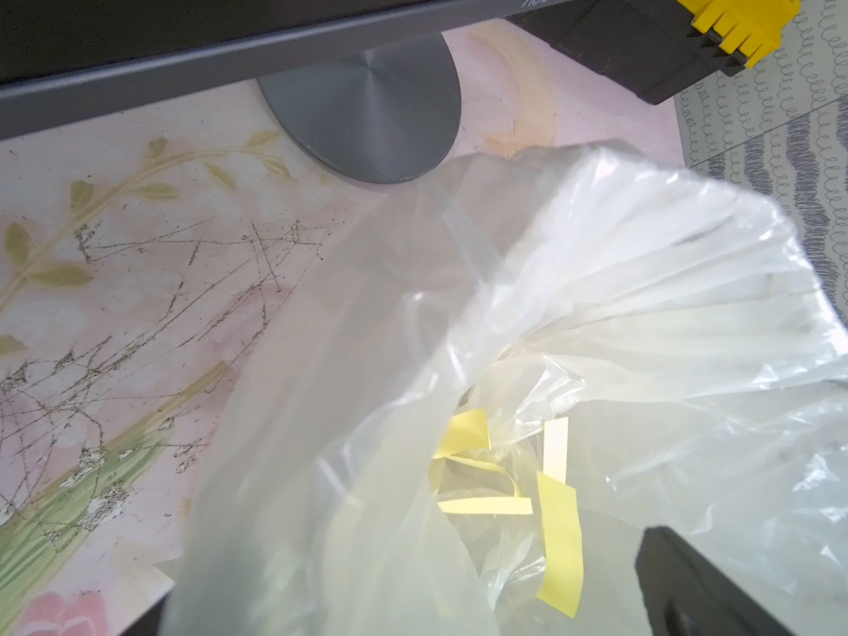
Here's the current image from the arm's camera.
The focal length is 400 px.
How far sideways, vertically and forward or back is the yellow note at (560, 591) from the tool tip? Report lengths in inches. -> Right: 2.3 in; down: 5.1 in; forward: 2.8 in
